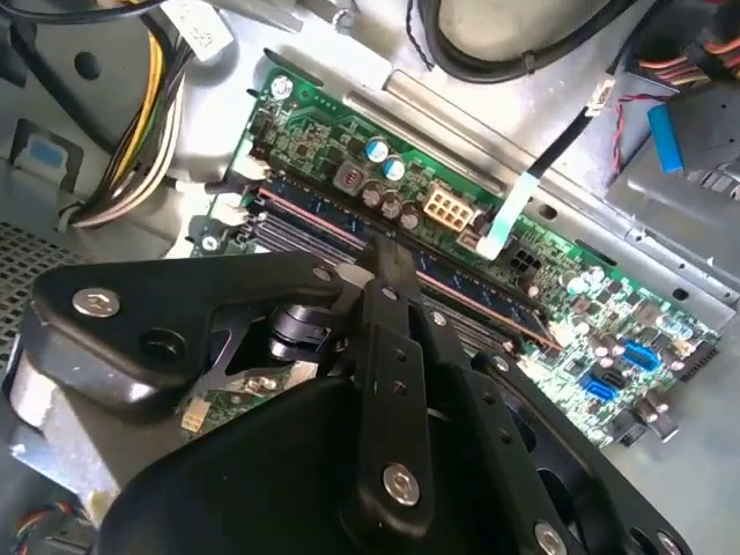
Q1. How far into the scene is point (20, 513), counting from the camera (cm)? Leave out the unit.
A1. 18

Q2. Is point (349, 346) nearer the camera than point (565, 169) is? Reply YES or NO.
A2. YES

Q3. How far is point (71, 220) beyond point (325, 445) as seen from the camera (cm)? Leave out the unit.
A3. 11

Q4. Guess how far point (370, 198) is from the lens. (Unit: cm) Leave out the unit.
A4. 18

Q5. What's the spatial distance between point (349, 346) and point (370, 198) (cm)? Leave out the unit.
A5. 9

Q6. How far away does point (375, 281) sit from the point where this was shot (cm)? Leave out the unit.
A6. 12

